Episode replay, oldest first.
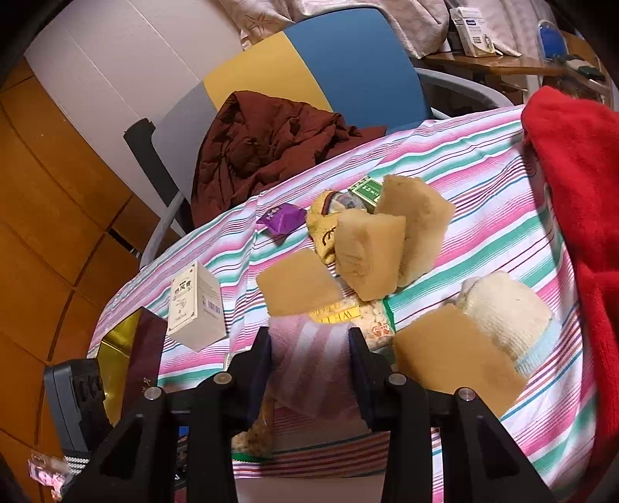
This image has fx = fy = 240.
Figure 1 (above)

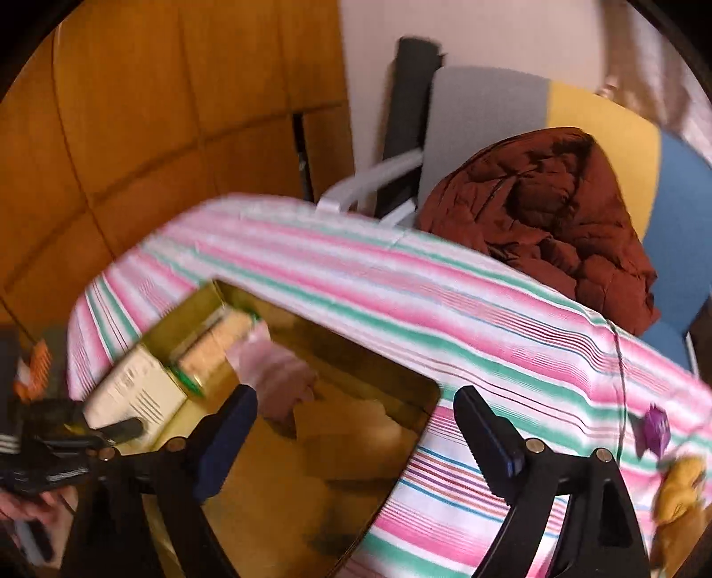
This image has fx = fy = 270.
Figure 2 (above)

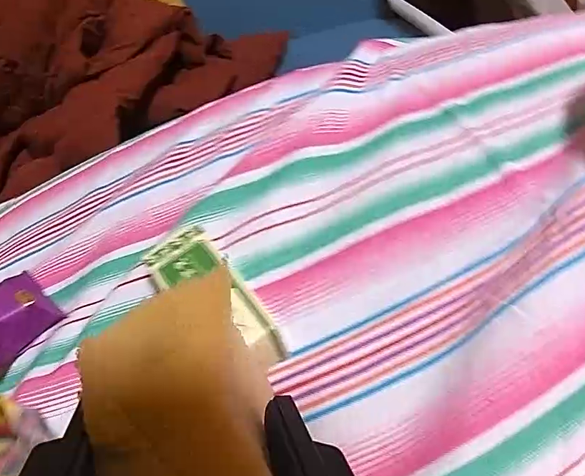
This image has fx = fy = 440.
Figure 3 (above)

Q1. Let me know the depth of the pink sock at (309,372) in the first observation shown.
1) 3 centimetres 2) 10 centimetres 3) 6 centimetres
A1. 2

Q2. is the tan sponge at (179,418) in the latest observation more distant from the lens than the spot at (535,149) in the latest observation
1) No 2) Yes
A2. 1

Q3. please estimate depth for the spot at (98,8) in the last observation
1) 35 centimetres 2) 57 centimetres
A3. 2

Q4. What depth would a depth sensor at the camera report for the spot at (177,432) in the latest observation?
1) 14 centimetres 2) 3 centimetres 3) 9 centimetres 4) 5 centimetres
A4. 3

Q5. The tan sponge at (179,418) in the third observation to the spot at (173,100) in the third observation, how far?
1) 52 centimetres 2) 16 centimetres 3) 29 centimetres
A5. 1

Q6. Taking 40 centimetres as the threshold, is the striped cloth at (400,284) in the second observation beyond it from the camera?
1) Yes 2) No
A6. 2

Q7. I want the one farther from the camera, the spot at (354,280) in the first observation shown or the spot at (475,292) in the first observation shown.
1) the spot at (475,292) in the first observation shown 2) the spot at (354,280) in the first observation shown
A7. 2

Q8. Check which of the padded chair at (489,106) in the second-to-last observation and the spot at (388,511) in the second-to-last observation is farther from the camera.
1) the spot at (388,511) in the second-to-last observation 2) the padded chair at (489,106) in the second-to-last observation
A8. 2

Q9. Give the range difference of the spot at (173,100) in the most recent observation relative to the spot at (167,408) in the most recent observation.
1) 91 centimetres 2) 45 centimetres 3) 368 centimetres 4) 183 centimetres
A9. 2

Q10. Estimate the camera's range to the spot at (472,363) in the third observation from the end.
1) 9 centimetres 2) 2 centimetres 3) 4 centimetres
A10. 1

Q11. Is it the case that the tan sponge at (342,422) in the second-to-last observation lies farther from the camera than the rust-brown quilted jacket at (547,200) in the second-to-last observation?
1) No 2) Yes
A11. 1

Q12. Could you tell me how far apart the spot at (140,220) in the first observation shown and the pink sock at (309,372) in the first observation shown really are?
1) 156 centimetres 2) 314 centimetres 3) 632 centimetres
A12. 1

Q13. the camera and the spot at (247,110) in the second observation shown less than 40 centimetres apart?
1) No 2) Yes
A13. 1

